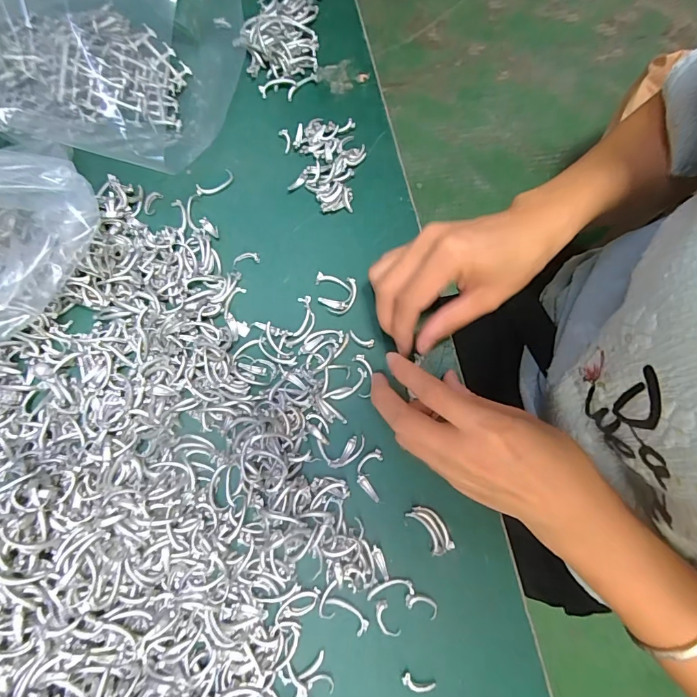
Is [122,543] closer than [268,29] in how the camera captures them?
Yes

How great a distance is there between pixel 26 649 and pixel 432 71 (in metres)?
1.508

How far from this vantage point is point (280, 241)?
1.041ft

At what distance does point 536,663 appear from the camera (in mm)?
251

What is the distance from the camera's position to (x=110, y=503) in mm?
254

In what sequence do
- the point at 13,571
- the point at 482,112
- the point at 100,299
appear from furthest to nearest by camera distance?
the point at 482,112, the point at 100,299, the point at 13,571

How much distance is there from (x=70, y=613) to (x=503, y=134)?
141.0cm

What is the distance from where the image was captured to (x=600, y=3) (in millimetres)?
1353

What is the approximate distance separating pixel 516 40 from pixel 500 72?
165 millimetres

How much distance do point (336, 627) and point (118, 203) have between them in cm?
33.7

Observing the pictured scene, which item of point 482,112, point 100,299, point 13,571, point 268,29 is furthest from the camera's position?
point 482,112

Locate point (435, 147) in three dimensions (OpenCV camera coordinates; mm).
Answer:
(257, -595, 1218)

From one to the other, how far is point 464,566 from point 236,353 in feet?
0.687

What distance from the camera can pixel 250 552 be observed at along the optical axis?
26.5cm

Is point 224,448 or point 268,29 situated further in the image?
point 268,29

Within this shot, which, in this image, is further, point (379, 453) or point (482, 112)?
point (482, 112)

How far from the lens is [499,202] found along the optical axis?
1156 millimetres

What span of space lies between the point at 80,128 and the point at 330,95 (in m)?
0.203

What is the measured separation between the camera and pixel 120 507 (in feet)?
0.831

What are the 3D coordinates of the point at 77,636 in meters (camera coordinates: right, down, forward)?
(-0.150, 0.160, 0.227)

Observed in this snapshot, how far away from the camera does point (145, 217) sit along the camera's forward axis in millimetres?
320

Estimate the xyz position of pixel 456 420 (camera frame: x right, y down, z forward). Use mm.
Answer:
(60, 40, 228)

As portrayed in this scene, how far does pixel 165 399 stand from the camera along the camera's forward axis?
0.914 ft
